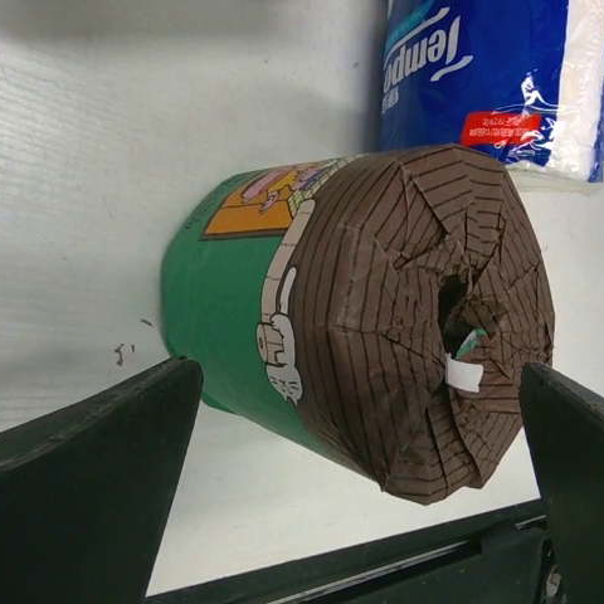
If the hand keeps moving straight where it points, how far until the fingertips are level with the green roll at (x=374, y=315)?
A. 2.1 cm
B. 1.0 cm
B
